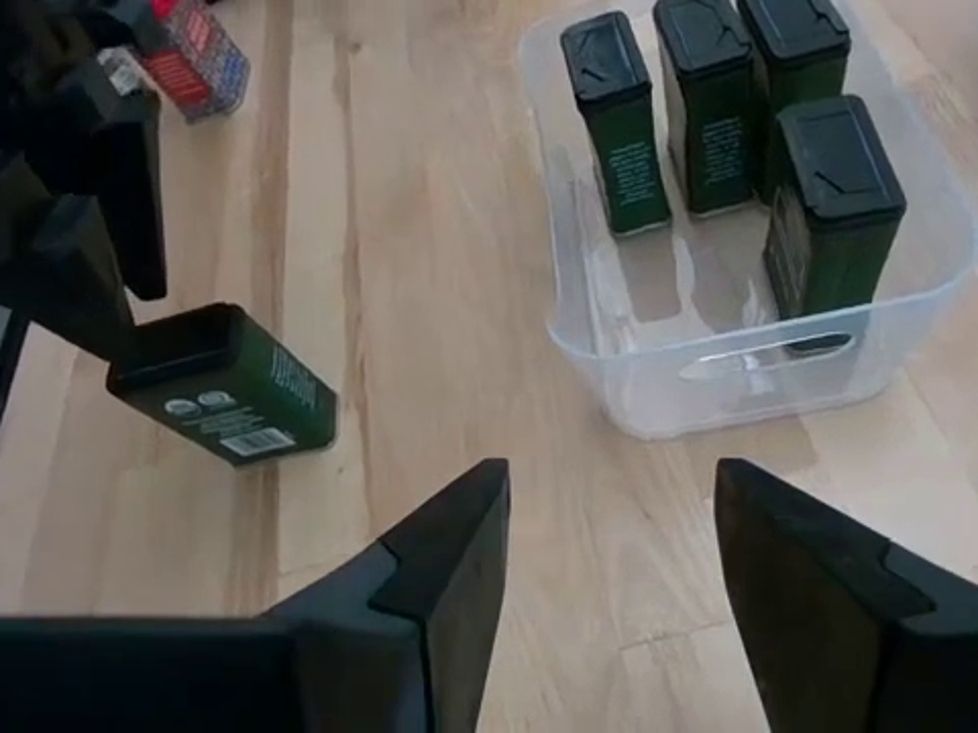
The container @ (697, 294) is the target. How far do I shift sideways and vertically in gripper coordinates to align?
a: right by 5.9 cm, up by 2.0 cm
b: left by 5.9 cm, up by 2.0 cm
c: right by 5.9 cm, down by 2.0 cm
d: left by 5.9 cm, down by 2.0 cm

c

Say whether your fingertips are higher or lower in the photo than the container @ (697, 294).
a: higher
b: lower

b

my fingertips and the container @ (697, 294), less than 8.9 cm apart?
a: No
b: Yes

a

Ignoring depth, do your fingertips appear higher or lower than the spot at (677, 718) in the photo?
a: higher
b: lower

a

